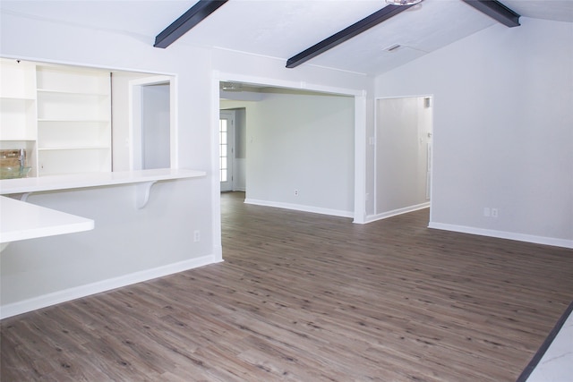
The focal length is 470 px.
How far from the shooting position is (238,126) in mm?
11102

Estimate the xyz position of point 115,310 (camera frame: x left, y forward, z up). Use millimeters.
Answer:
(1280, 3502, -896)

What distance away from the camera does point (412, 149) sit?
26.0ft

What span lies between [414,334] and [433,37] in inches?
158

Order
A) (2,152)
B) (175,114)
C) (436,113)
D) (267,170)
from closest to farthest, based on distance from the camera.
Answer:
1. (175,114)
2. (2,152)
3. (436,113)
4. (267,170)

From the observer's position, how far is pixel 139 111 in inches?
207

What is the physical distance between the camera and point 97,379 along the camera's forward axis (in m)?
2.55

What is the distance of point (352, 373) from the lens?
103 inches

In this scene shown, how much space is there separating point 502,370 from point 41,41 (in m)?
3.73

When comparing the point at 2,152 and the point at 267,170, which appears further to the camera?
the point at 267,170

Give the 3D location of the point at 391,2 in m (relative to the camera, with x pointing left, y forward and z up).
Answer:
(-0.90, 4.00, 1.61)

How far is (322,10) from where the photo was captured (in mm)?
4301

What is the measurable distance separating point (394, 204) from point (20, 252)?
5.63 metres

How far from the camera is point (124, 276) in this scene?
409 cm

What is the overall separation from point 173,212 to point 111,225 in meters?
0.63

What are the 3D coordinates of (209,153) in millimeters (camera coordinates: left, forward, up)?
(768, 4707, 377)

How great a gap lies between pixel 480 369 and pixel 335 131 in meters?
5.35

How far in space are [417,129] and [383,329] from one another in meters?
5.48

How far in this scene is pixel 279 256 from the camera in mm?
5137

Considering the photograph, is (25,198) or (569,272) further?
(569,272)

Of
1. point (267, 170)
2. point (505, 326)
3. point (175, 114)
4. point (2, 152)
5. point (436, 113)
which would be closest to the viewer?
point (505, 326)

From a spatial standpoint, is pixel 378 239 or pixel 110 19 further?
pixel 378 239

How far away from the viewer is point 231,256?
5098 millimetres
